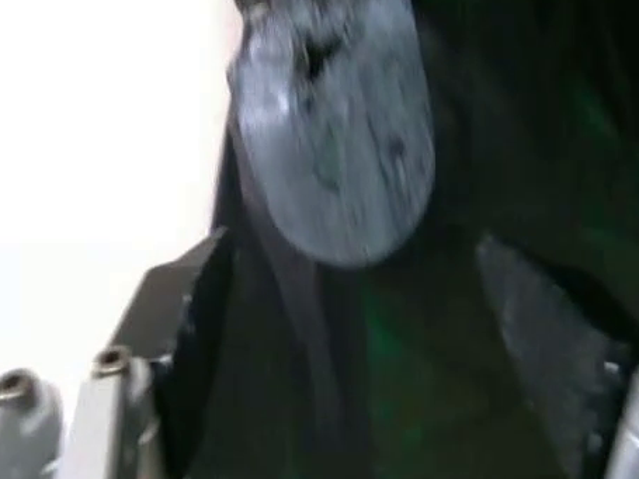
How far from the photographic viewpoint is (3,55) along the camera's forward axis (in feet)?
0.916

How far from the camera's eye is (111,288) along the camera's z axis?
32.1cm

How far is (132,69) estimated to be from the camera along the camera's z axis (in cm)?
23.4

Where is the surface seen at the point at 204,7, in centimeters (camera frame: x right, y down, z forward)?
(-5.1, -7.6, 20.1)

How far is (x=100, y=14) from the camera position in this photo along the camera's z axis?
230 mm

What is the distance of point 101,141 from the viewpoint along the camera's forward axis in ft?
0.873

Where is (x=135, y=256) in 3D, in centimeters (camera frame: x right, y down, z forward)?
(-12.0, 0.8, 29.3)

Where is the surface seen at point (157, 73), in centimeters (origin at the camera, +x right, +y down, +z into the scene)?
(-8.1, -6.2, 22.7)

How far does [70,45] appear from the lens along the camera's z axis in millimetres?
248

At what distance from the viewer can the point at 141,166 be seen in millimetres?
259

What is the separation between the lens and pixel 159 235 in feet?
0.897

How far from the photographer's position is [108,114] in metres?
0.255

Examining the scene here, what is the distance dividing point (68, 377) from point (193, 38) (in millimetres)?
312
